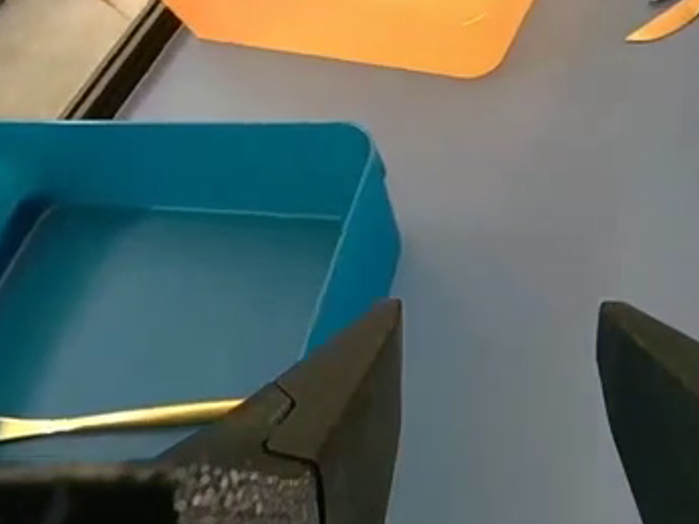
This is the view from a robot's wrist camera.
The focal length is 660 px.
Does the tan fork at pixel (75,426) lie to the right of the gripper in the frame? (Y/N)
N

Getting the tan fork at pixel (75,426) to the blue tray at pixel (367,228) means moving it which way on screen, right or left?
right

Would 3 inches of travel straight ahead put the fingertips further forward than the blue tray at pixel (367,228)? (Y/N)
N

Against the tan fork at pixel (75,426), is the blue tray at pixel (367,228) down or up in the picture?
up

